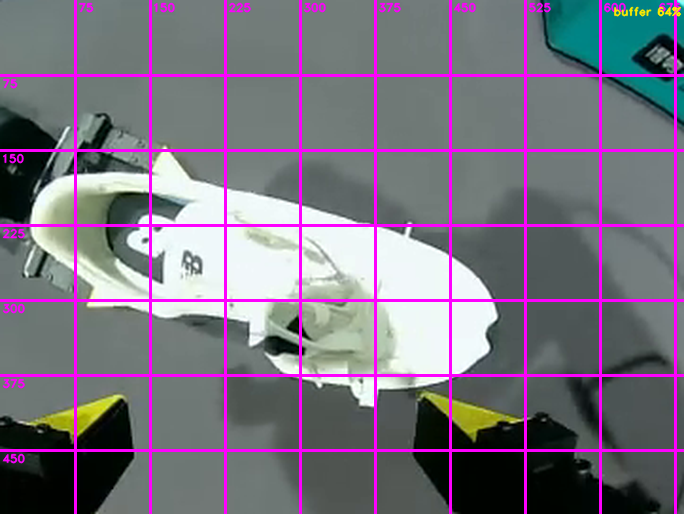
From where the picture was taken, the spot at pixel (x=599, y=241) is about 11.9 inches away.
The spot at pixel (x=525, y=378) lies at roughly 11.4 inches from the camera.
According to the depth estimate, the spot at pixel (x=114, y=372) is 10.7 inches from the camera.
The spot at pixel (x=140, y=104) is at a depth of 11.5 inches.
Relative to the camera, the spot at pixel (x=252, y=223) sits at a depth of 8.2 inches.
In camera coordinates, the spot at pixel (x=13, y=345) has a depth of 10.5 inches.
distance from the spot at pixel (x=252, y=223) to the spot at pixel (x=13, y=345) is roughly 10.7 inches
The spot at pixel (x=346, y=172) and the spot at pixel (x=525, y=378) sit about 8.5 inches from each other.
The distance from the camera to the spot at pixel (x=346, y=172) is 11.6 inches.
